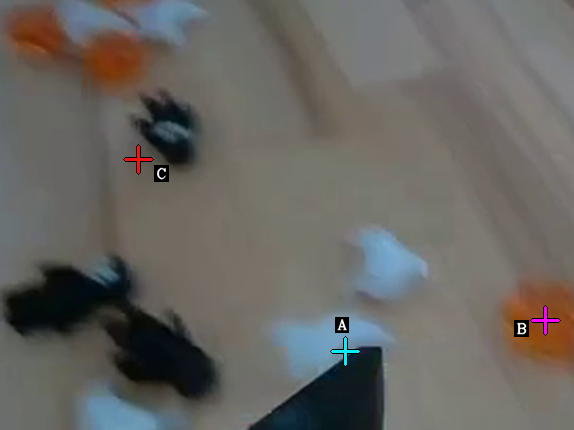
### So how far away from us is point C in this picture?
Roughly 257 mm.

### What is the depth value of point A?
Close to 185 mm.

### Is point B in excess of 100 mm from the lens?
yes

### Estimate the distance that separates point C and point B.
That's roughly 152 mm.

